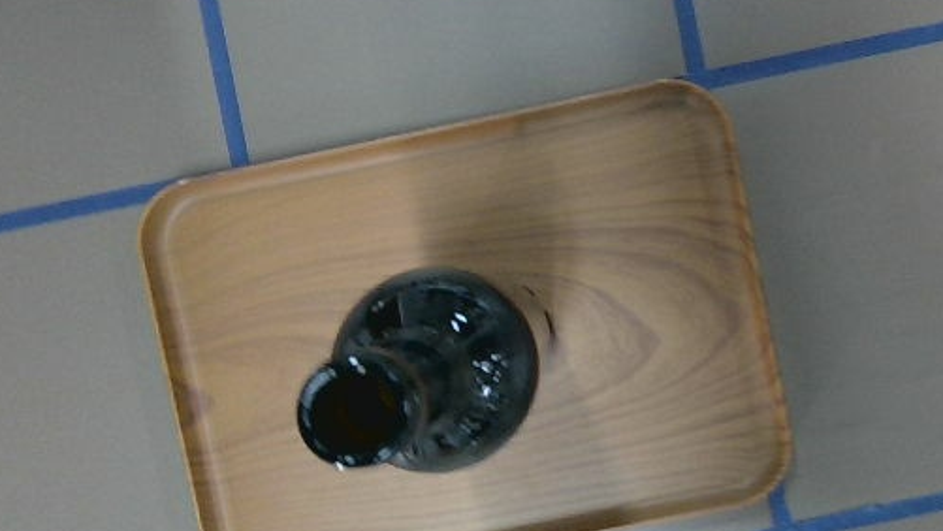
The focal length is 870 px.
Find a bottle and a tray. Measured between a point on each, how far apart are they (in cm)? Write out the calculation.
Bottle: at (369, 415), depth ≈ 23.4 cm
Tray: at (595, 200), depth ≈ 45.3 cm
Gap in the image plane ≈ 10.3 cm
Depth gap = 45.3 - 23.4 = 21.9 cm
Total distance = sqrt(gap in the image plane^2 + depth gap^2) = sqrt(10.3^2 + 21.9^2) = 24.2 cm
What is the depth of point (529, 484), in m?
0.459
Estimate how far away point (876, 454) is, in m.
0.459
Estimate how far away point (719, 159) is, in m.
0.451
